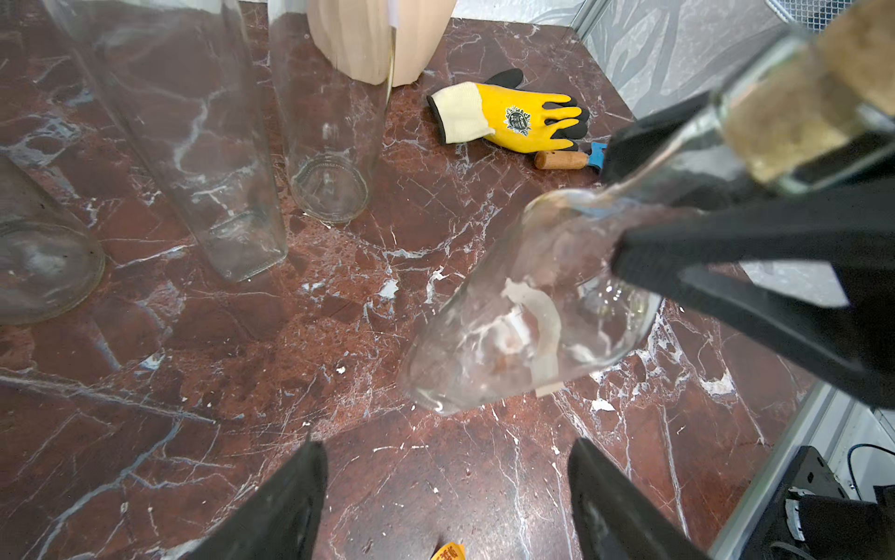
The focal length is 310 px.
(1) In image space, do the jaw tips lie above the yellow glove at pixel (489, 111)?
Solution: No.
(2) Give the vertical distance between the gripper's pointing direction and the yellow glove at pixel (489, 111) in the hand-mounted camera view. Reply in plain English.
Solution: That's 3.3 inches up, gripper frame.
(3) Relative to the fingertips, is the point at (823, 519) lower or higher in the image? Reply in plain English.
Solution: The point at (823, 519) is lower in the image.
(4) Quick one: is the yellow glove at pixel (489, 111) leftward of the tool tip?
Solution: no
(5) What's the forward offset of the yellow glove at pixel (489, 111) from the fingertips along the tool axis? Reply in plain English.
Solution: Looks like 15.5 inches.
